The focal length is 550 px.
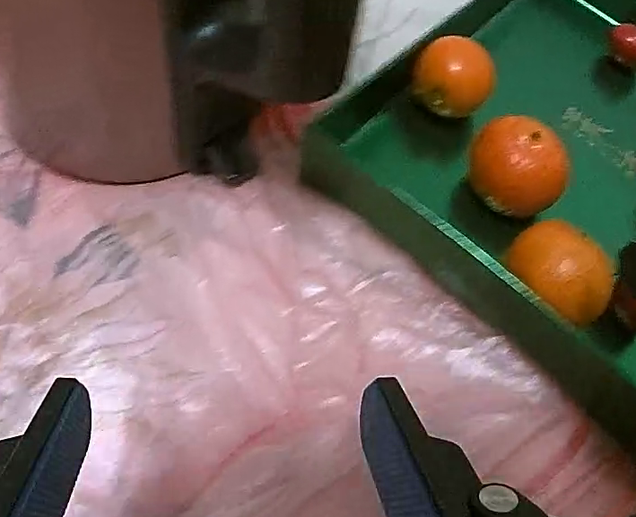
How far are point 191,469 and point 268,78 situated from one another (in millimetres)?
126

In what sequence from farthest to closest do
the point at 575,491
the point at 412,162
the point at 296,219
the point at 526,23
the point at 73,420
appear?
the point at 526,23 → the point at 412,162 → the point at 296,219 → the point at 575,491 → the point at 73,420

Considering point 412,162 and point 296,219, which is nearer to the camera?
point 296,219

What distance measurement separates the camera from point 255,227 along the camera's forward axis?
0.731 ft

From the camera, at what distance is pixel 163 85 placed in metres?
0.195

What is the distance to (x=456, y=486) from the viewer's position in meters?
0.085

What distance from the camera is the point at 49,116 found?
203mm

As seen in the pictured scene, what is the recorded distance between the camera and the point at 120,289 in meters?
0.201

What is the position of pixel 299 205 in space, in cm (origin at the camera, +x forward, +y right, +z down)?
(22.9, -0.8, -2.2)

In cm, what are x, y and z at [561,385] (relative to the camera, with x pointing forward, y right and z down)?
(19.3, 9.4, 4.8)

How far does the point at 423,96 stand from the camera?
254 mm

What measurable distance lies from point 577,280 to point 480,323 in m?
0.040

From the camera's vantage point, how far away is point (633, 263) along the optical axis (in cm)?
14.0

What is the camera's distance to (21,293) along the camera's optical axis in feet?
0.629

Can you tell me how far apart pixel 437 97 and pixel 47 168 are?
0.186m

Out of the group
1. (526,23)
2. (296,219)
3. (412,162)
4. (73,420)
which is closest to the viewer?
(73,420)

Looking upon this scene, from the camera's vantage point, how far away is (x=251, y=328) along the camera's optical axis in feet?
0.652

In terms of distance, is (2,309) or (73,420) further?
(2,309)

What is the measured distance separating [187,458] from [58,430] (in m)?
0.092

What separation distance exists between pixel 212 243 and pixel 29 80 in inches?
3.97

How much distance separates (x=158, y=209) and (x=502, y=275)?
0.142 meters

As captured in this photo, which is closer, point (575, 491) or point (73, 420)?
point (73, 420)

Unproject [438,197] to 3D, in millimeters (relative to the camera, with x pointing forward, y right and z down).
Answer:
(240, 54, -27)
